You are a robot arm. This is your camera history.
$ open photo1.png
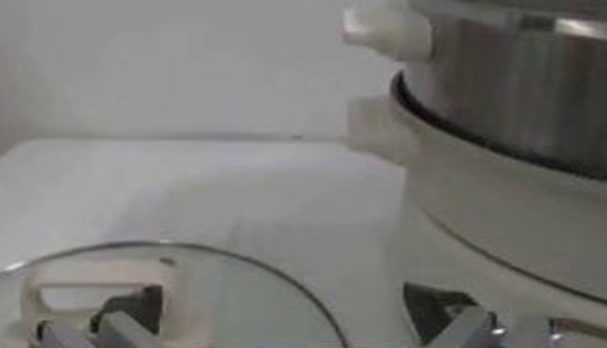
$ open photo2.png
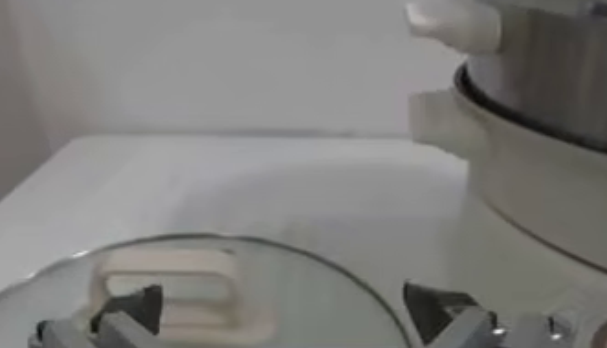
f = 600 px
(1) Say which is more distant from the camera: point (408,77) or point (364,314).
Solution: Of point (408,77) and point (364,314), the more remote from the camera is point (408,77).
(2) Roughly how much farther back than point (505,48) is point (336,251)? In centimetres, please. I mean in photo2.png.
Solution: Point (336,251) is more remote from the camera than point (505,48) by 16.9 centimetres.
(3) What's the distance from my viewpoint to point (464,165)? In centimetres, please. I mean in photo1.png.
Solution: The depth of point (464,165) is 29.6 centimetres.
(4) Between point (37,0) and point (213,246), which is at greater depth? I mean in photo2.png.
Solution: Given point (37,0) and point (213,246), the farther one from the lens is point (37,0).
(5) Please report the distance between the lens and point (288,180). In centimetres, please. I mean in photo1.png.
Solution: The depth of point (288,180) is 60.5 centimetres.
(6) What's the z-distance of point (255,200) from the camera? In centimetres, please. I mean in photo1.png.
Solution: The z-distance from the camera to point (255,200) is 56.3 centimetres.
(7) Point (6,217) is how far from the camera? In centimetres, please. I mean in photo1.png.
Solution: By my estimate, point (6,217) is 51.5 centimetres from the camera.
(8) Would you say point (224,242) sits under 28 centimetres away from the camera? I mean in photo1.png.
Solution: no
